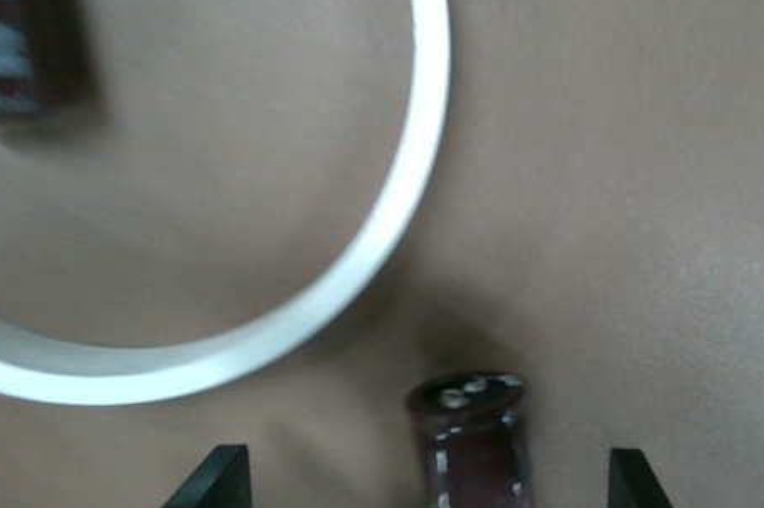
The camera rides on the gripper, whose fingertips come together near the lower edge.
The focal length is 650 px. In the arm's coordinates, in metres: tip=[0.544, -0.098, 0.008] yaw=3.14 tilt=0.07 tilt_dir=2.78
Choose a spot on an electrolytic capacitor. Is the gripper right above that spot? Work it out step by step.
Electrolytic capacitor: at (480, 503)
Where the gripper would land: (428, 487)
Error right in the image ≈ 0.012 m
Error up in the image ≈ -0.002 m
Image right, in the arm's axes = (cos(yaw), sin(yaw)) = (cos(3.14), sin(3.14)) = (-1.000, 0.002)
Image up, in the arm's axes = (-sin(yaw), cos(yaw)) = (-0.002, -1.000)
Move = error right × image right + error up × image up = 0.012 × (-1.000, 0.002) + (-0.002) × (-0.002, -1.000) = (-0.012, 0.002) m
Goal = tip + move = (0.544, -0.098) + (-0.012, 0.002) = (0.532, -0.096) m
Length of the move = √((-0.012)² + 0.002²) = 0.012 m
Lined up (within 0.02 m)? 0.012 < 0.02, so yes
